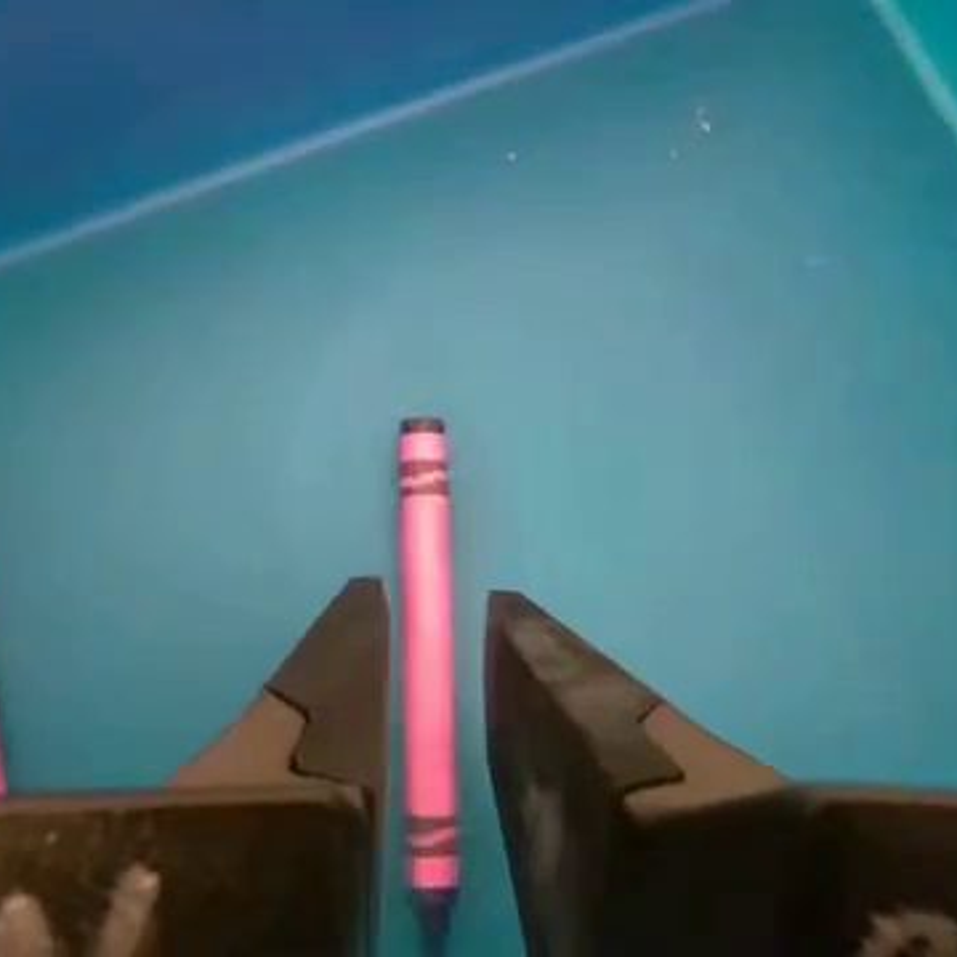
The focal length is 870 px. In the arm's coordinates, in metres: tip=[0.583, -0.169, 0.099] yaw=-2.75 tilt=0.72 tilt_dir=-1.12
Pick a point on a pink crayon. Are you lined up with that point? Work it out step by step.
Pink crayon: pixel (424, 572)
Where the gripper would land if lowered straight down: (430, 680)
Offset right in the picture: about -0.001 m
Offset up in the picture: about 0.020 m
Picture right, in the arm's axes = (cos(yaw), sin(yaw)) = (cos(-2.75), sin(-2.75)) = (-0.924, -0.382)
Picture up, in the arm's axes = (-sin(yaw), cos(yaw)) = (0.382, -0.924)
Move = offset right * picture right + offset up * picture up = -0.001 * (-0.924, -0.382) + 0.020 * (0.382, -0.924) = (0.009, -0.018) m
Goal = tip + move = (0.583, -0.169) + (0.009, -0.018) = (0.592, -0.187) m
Length of the move = sqrt(0.009^2 + (-0.018)^2) = 0.02012 m
Lined up (within 0.02 m)? 0.02012 >= 0.02, so no
